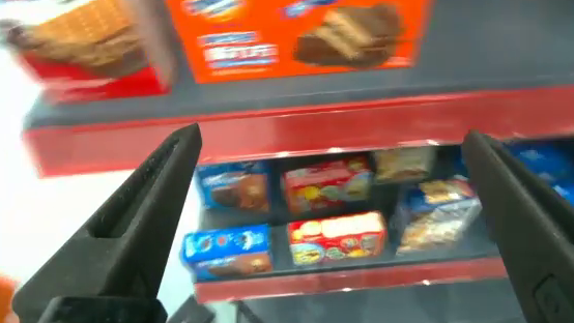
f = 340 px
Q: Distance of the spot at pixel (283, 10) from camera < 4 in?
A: no
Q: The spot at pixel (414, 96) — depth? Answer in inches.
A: 9.9 in
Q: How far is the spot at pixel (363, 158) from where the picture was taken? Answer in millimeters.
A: 560 mm
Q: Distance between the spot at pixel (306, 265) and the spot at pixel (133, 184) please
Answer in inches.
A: 19.4 in
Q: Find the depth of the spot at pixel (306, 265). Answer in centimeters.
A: 55.3 cm
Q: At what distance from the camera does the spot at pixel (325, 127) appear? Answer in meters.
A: 0.258 m
